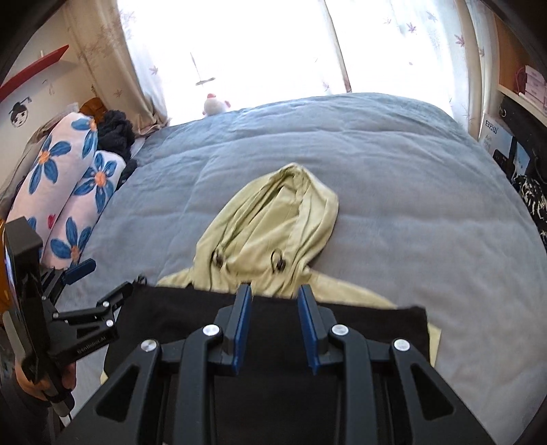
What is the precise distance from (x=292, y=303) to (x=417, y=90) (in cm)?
110.0

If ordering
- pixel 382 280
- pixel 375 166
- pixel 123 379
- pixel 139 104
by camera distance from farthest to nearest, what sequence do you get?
pixel 139 104, pixel 375 166, pixel 382 280, pixel 123 379

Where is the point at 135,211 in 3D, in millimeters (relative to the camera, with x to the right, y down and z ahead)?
(-447, -79, 565)

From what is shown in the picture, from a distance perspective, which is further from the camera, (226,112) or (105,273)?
(226,112)

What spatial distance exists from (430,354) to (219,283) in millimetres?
350

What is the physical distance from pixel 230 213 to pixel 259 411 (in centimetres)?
35.5

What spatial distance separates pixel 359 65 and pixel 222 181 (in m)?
0.822

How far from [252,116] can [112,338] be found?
89.3 cm

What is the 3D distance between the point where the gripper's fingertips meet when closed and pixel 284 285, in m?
0.181

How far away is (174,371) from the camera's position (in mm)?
61

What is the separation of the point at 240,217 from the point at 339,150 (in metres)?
0.309

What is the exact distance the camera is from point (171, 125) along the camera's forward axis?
104.4 centimetres

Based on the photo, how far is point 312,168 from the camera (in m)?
0.466

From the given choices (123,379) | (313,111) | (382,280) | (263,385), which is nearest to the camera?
(123,379)

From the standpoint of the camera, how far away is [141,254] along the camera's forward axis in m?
0.449

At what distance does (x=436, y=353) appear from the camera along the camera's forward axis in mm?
191

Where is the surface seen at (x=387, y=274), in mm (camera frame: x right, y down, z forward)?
(179, 61, 292)

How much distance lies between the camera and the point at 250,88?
0.908 meters

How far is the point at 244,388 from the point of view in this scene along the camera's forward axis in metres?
0.228

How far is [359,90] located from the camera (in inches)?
30.00

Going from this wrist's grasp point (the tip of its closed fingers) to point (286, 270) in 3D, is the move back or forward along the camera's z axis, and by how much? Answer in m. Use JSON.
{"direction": "forward", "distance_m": 0.184}

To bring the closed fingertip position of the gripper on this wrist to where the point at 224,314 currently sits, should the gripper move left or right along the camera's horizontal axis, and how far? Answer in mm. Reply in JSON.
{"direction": "left", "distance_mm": 24}

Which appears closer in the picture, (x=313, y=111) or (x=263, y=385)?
(x=263, y=385)

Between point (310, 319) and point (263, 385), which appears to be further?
point (263, 385)

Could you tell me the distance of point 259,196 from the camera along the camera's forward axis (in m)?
0.424

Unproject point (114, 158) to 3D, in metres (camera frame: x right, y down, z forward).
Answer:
(-0.736, -0.354, 0.707)

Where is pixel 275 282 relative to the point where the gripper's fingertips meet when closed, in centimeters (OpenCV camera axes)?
(0.0, 3.5, 18.7)
